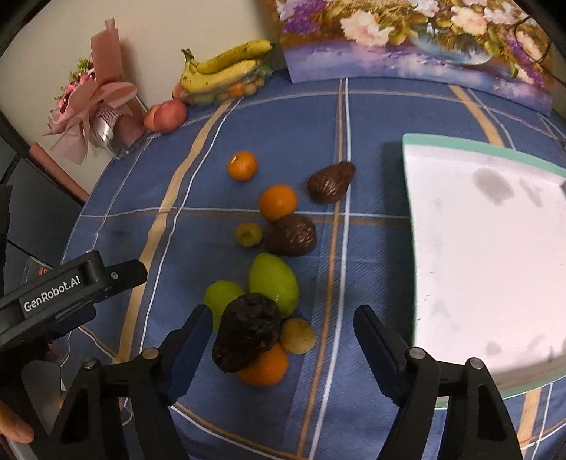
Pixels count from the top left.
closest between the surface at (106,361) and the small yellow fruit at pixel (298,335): The small yellow fruit at pixel (298,335)
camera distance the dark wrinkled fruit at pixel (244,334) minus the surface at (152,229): -16 centimetres
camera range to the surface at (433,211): 17 centimetres
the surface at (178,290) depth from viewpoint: 21 centimetres
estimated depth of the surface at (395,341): 7 centimetres
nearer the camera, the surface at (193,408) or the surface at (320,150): The surface at (193,408)
